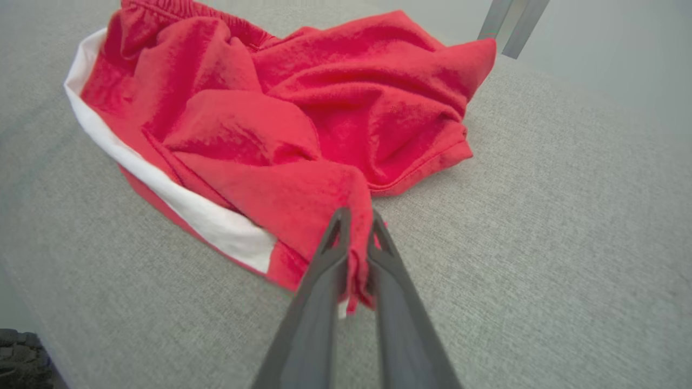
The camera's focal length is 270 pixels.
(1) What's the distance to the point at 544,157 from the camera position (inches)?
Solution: 7.7 in
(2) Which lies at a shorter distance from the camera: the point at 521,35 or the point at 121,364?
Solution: the point at 121,364
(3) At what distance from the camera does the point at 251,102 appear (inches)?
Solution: 5.7 in
